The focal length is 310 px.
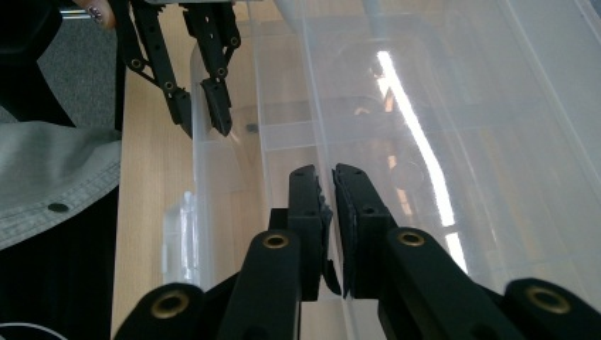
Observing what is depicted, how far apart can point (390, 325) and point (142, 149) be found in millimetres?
296

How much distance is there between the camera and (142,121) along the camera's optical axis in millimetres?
312

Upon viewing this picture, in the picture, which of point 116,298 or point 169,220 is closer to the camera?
point 169,220

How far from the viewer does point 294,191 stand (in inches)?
3.60

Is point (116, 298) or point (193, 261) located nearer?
point (193, 261)

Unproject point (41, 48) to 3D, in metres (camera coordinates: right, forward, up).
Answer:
(-0.261, 0.310, 0.123)

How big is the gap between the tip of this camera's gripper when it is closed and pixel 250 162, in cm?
19.9

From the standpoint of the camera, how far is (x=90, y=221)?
300 mm

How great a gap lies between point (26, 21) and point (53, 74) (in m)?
0.993

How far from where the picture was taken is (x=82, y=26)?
1.152 m

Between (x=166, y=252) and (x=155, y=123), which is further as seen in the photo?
(x=155, y=123)

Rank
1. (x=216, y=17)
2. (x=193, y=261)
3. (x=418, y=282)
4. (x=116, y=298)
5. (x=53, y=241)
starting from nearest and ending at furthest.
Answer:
(x=418, y=282) < (x=193, y=261) < (x=216, y=17) < (x=116, y=298) < (x=53, y=241)

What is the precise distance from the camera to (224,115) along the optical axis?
0.225 meters

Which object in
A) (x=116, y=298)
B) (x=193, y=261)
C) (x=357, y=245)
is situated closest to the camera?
(x=357, y=245)

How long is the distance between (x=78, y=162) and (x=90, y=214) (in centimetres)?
8.5

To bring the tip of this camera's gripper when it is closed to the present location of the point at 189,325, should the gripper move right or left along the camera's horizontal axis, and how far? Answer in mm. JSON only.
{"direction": "left", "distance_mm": 27}

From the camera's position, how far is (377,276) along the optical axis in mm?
79

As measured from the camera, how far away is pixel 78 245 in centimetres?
28.5

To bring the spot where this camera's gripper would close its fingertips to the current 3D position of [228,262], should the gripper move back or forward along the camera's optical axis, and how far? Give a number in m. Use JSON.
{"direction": "forward", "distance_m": 0.152}

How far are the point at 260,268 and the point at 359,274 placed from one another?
0.030 metres

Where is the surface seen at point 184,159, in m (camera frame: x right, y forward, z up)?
(-0.112, 0.300, 0.010)

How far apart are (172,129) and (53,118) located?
208mm

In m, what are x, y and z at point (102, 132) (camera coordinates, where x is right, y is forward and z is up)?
(-0.267, 0.415, 0.051)

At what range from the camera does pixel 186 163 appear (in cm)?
29.8

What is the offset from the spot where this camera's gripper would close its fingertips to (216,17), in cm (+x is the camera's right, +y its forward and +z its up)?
(-6.5, 9.3, 10.9)

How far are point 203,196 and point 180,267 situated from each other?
5.5 centimetres

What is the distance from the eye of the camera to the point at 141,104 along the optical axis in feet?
1.047
